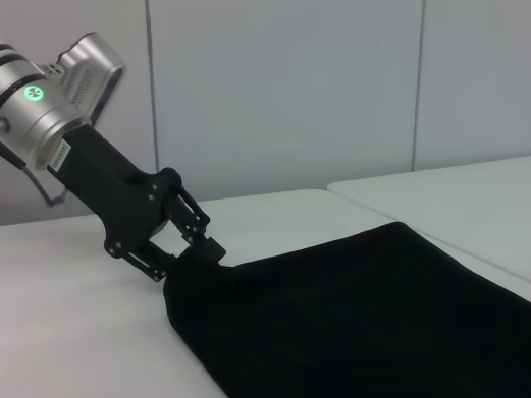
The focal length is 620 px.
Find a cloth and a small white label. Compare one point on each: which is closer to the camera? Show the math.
Cloth: pixel (361, 332), depth ≈ 44.0 cm
Small white label: pixel (64, 149), depth ≈ 49.2 cm
Comparison: 44.0 < 49.2
Closer: cloth
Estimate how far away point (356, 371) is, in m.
0.39
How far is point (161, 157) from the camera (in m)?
0.81
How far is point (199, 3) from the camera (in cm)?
78.0
